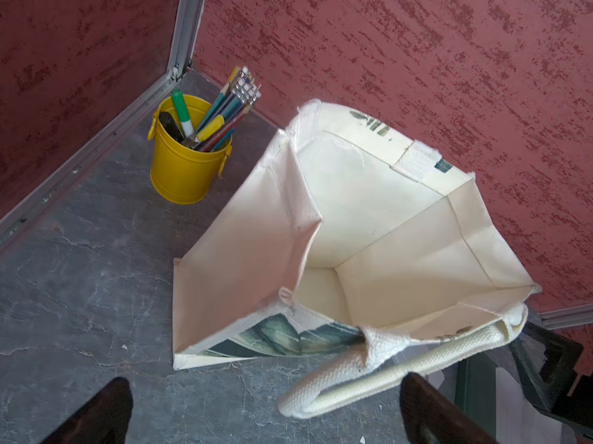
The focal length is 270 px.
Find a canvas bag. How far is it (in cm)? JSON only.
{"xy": [354, 256], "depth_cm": 43.0}
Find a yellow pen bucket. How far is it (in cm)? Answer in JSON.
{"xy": [183, 170], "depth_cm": 36.4}
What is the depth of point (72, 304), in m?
0.311
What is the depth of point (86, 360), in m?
0.296
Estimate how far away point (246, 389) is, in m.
0.355
